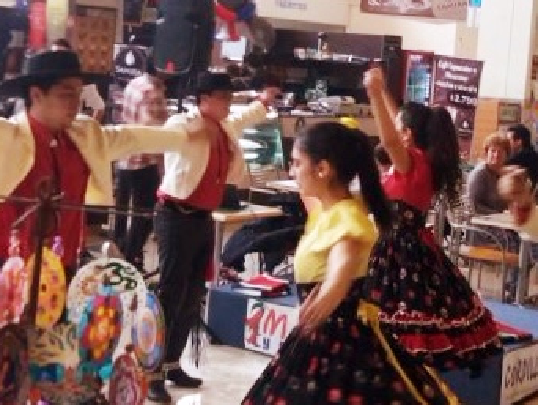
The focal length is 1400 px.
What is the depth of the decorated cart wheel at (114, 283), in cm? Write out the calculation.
Endpoints: (67, 291), (146, 291)
True size ~ 23.8 cm
Size in the image = 146 - 67 = 79 px
Distance = focal length * true size / size in the image = 1400 * 23.8 / 79 = 421.8 cm
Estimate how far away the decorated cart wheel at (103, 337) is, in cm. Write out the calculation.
Endpoints: (110, 294), (88, 373)
True size ~ 24.7 cm
Size in the image = sqrt((110 - 88)**2 + (373 - 294)**2) = 82 px
Distance = focal length * true size / size in the image = 1400 * 24.7 / 82 = 421.7 cm
